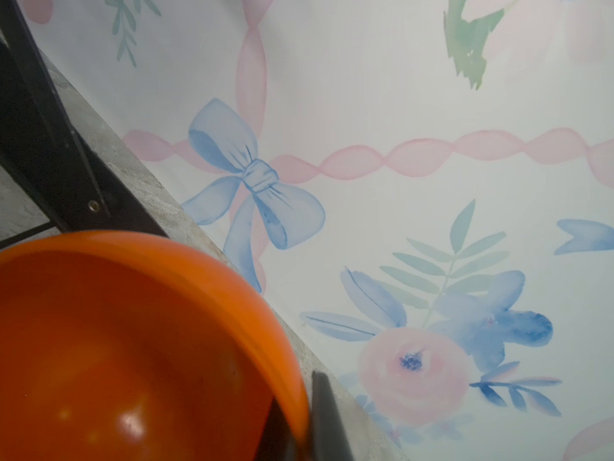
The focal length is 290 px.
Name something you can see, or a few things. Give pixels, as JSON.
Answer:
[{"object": "plain orange bowl", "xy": [110, 360]}]

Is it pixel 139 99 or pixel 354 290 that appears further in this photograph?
pixel 354 290

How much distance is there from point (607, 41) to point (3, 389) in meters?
0.363

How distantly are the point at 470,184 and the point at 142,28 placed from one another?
28.9 centimetres

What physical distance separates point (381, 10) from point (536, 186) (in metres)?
0.179

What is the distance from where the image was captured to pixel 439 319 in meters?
0.303

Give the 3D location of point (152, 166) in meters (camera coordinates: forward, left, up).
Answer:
(0.265, 0.143, 0.056)

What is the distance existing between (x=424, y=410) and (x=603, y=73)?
347 millimetres

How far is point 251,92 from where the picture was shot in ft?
0.769

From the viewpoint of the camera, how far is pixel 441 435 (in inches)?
14.57

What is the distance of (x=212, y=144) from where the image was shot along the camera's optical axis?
0.253 meters

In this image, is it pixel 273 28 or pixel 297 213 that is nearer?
pixel 273 28

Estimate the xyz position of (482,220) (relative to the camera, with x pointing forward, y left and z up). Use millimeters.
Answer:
(257, -153, 8)

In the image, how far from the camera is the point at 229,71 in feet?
0.752

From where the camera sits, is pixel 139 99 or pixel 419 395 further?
pixel 419 395

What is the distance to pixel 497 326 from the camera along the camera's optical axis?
0.299 m

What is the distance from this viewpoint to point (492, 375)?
32.4cm

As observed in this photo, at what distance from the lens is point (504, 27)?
0.202 meters
